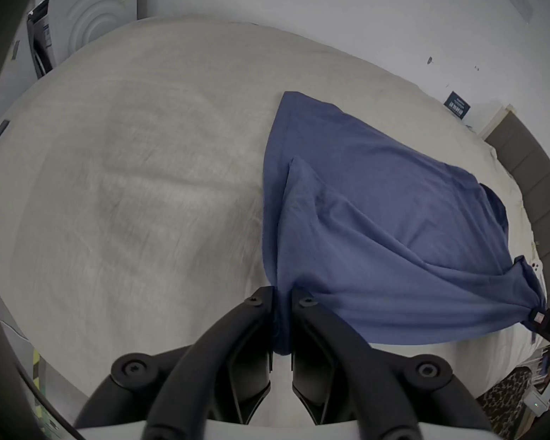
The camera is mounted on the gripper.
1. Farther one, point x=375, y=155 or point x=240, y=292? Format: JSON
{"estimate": "point x=375, y=155"}
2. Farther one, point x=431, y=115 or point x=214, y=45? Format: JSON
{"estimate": "point x=431, y=115"}
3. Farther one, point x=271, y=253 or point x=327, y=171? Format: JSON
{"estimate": "point x=327, y=171"}
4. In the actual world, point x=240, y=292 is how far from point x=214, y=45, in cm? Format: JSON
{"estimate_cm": 54.6}
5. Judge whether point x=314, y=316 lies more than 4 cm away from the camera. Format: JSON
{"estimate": true}
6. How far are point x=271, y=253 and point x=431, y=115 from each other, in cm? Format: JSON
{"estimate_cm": 72.1}
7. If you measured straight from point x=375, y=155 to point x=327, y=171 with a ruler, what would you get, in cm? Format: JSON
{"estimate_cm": 9.8}
